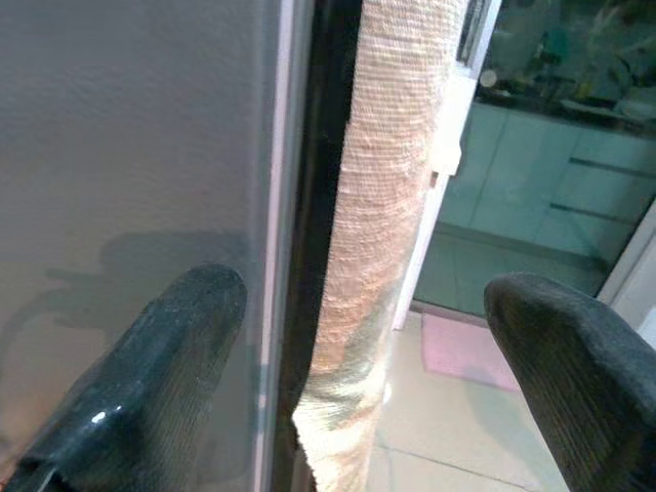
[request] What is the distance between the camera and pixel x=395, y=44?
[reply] About 105 millimeters from the camera.
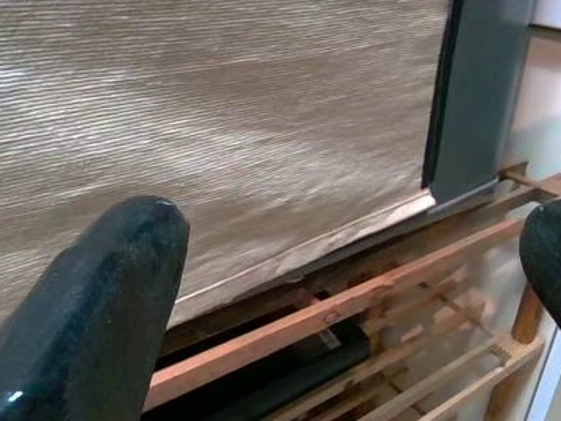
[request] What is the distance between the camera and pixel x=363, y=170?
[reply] About 298 millimeters from the camera.
